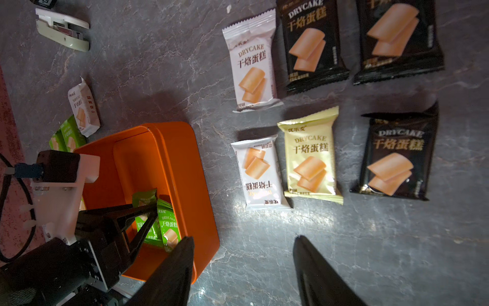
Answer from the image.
(1) How far does the hand need to go straight ahead to be even with the white packet at column 255, row 152? Measure in metres.
Solution: 0.104 m
(2) Relative to where the hand is now, is the pale yellow packet at column 309, row 144 left or right?
Solution: Right
(3) how far do I still have to push forward to be even with the black packet at column 420, row 59
Measure in metres.
Solution: 0.079 m
(4) The black packet at column 420, row 59 sideways from the fingers: how far? Measure in metres.
Solution: Right by 0.130 m
(5) Tell me the sideways distance I'd have to cover to line up with the white packet at column 255, row 152. Measure in metres.
Solution: Right by 0.014 m
